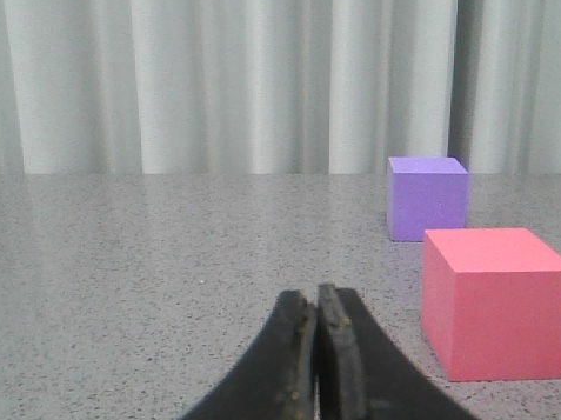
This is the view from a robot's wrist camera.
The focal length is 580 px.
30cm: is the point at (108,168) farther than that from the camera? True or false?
true
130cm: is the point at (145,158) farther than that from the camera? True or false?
false
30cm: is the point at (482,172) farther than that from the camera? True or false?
true
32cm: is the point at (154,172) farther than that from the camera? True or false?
true
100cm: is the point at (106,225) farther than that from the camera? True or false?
false
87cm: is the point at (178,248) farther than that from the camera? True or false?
false
